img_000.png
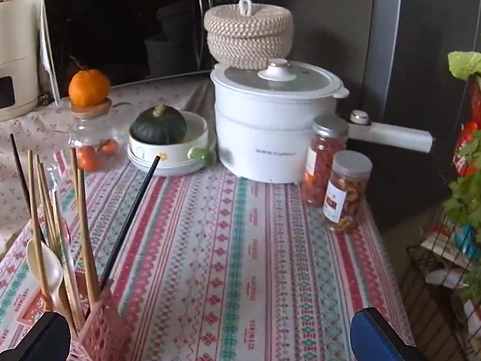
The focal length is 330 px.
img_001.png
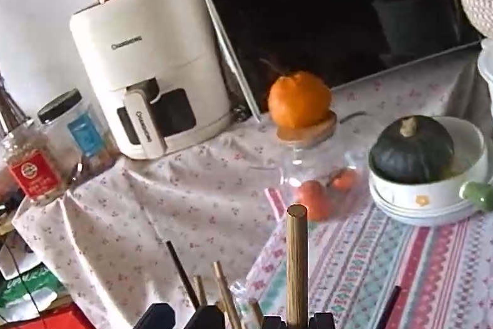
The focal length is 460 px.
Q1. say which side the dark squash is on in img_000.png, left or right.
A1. Left.

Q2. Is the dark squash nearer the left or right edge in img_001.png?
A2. Right.

